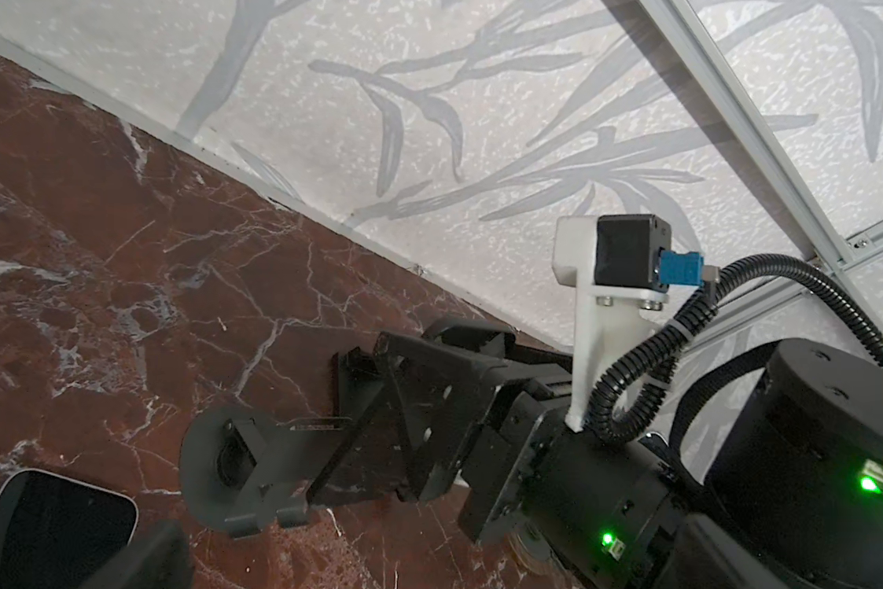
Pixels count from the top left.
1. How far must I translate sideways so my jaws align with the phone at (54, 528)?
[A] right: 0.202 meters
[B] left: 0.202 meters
B
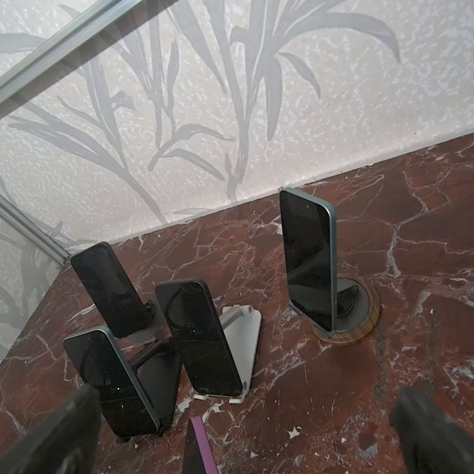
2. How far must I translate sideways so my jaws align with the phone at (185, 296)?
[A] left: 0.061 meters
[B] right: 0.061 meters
A
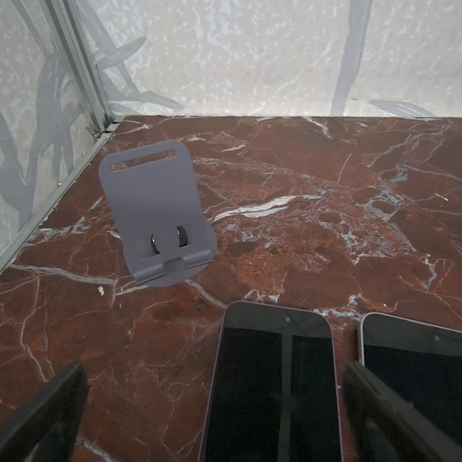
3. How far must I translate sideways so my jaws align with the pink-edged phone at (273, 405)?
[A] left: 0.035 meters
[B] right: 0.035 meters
B
